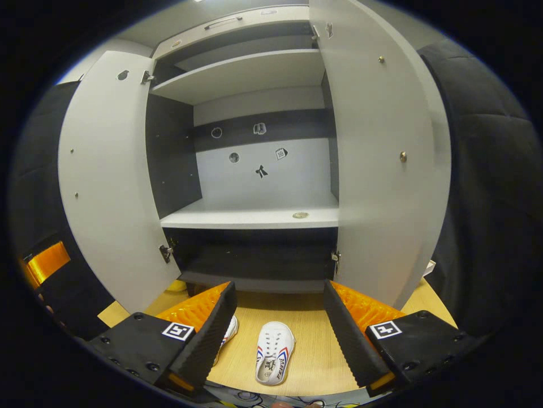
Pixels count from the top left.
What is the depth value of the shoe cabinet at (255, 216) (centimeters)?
40.2cm

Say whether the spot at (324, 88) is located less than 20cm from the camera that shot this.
no

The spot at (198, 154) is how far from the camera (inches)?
24.7in

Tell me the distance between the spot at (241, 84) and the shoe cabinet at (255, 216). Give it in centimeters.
47.0cm

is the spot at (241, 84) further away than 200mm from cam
yes

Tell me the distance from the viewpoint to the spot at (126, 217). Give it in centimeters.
30.5cm

